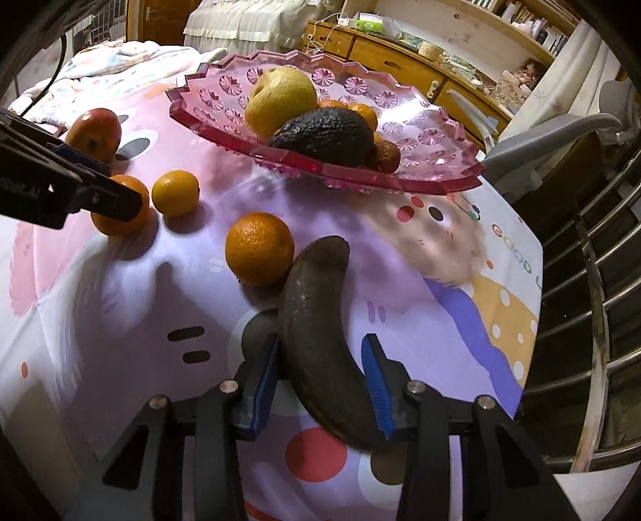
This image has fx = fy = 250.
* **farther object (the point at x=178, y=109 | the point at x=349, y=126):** the point at x=349, y=126
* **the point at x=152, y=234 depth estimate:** 14 centimetres
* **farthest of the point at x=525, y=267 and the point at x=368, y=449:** the point at x=525, y=267
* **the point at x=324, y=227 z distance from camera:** 17 centimetres
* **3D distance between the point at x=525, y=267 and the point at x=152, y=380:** 38 centimetres
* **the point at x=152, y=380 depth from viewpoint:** 10 centimetres
